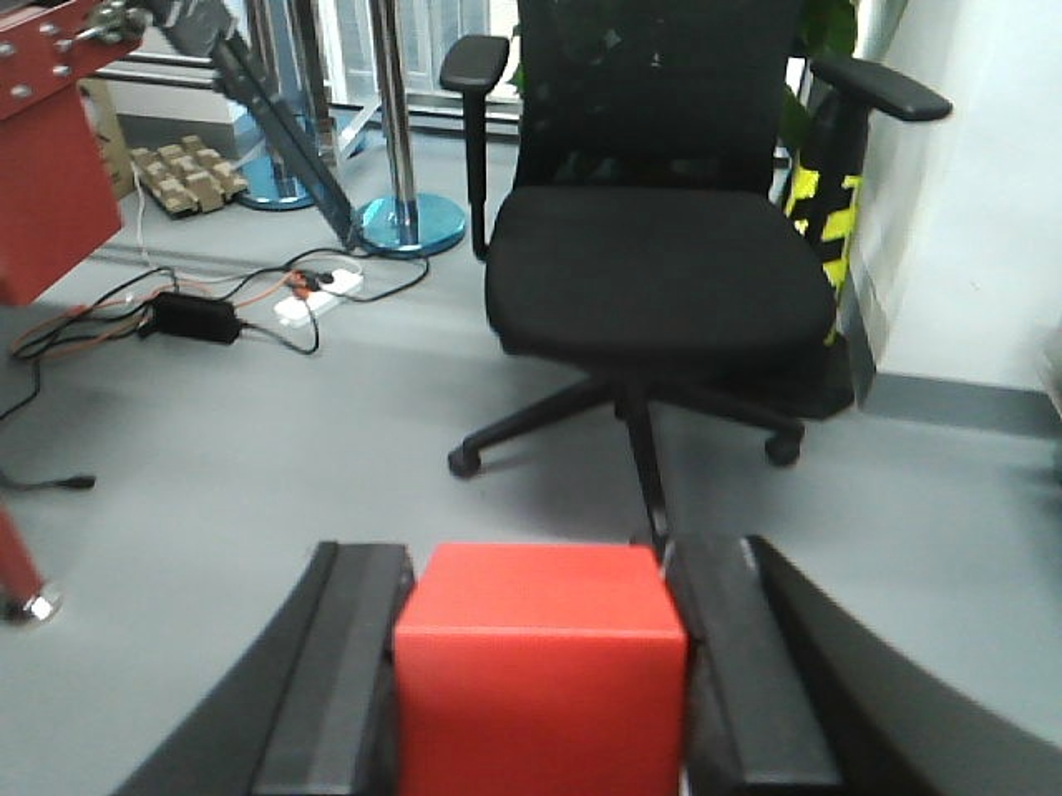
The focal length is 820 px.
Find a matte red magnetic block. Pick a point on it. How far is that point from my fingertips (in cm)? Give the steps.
Where the fingertips would meet: at (531, 573), depth ≈ 12.0 cm
Matte red magnetic block: at (540, 654), depth ≈ 7.6 cm
Forward = object depth - fingertip depth = 7.6 - 12.0 = -4.4 cm
Right of the fingertips ≈ 0.1 cm
Down from the fingertips ≈ -0.3 cm
Total distance = √(forward² + right² + down²) = √((-4.4)² + 0.1² + (-0.3)²) = 4.4 cm
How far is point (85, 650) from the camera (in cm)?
117.8
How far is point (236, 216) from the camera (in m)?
2.38
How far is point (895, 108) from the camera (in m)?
1.13
